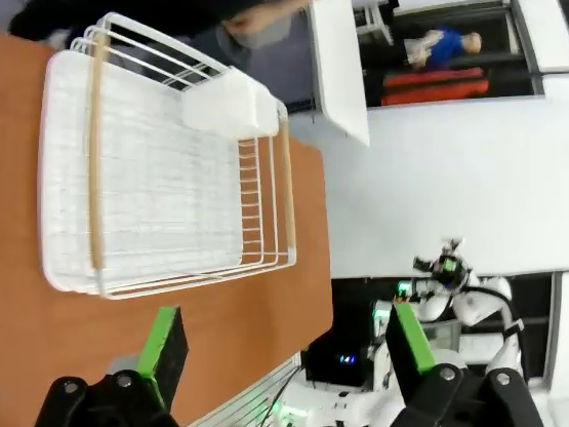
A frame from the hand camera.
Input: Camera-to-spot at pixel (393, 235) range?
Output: Roughly 176 cm.
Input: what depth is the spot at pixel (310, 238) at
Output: Roughly 107 cm.
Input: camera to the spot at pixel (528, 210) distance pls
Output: Roughly 151 cm.
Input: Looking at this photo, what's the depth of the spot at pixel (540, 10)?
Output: Roughly 356 cm.
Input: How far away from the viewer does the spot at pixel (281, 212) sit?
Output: Roughly 92 cm.
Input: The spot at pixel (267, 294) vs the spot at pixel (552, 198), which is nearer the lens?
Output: The spot at pixel (267, 294).
